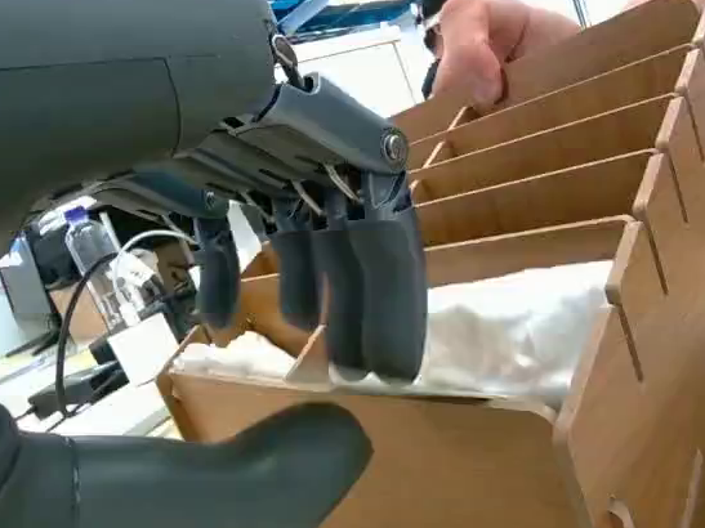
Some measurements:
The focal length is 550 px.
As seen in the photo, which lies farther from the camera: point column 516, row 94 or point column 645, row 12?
Between point column 516, row 94 and point column 645, row 12, the more distant from the lens is point column 516, row 94.
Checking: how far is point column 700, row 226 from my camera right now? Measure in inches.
The depth of point column 700, row 226 is 5.4 inches.
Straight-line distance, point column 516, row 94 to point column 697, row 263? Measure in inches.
The actual distance between point column 516, row 94 and point column 697, row 263 is close to 4.4 inches.
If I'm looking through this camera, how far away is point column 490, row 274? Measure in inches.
The distance from the camera to point column 490, row 274 comes out to 6.0 inches.
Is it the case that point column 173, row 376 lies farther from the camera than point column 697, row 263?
Yes
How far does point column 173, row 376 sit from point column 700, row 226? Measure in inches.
Between point column 700, row 226 and point column 173, row 376, the distance is 7.9 inches.
